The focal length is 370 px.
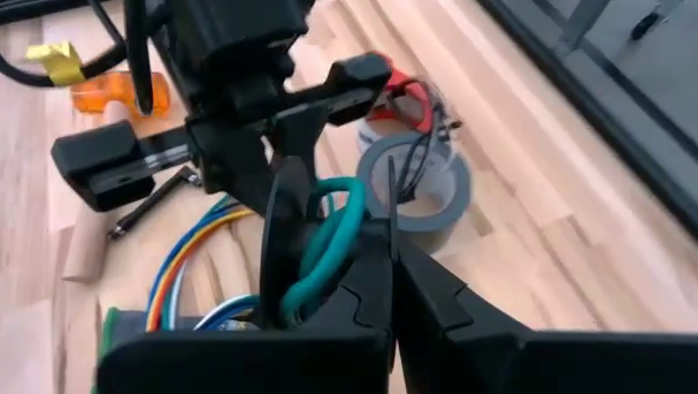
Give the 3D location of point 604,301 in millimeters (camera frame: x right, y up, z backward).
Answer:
(247, -100, -354)

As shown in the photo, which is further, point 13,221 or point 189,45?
point 13,221

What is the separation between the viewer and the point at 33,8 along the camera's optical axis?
55.6 centimetres

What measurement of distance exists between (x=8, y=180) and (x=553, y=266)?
605 mm

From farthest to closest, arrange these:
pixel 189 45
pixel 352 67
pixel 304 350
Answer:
pixel 352 67 → pixel 189 45 → pixel 304 350

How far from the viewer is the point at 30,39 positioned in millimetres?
539

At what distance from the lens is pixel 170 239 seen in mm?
391

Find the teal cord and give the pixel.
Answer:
(315, 277)

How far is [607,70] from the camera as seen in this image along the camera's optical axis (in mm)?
1592

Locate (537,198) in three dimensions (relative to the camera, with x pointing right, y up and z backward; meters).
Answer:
(0.208, -0.002, -0.407)

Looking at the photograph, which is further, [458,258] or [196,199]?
[196,199]

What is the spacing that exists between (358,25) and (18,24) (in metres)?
0.504

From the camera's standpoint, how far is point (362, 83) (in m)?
0.221

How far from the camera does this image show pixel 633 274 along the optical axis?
1.198ft

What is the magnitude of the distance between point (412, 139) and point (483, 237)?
0.130 m

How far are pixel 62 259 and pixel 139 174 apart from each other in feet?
0.915

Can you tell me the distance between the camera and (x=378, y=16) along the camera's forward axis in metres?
0.554

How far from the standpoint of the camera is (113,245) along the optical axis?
387 mm
